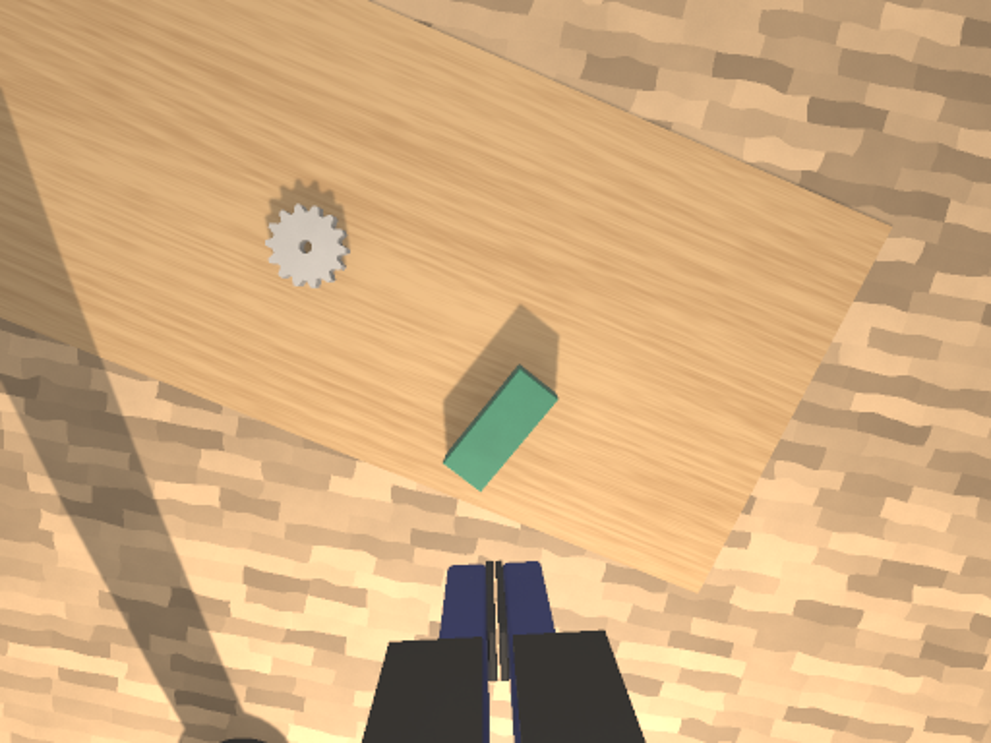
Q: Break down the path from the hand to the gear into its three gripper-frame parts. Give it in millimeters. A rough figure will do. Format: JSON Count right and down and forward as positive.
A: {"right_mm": -115, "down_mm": -122, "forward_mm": 154}
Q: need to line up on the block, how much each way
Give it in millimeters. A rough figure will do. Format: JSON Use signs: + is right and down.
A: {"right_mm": 7, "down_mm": -11}
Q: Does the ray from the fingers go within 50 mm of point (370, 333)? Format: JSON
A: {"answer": false}
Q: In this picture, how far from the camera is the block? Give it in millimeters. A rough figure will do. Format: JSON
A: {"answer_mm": 279}
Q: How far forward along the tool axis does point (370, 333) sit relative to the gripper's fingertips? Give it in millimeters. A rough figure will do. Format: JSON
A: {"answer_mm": 159}
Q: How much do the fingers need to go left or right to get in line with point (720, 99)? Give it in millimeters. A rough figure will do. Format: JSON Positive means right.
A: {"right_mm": 133}
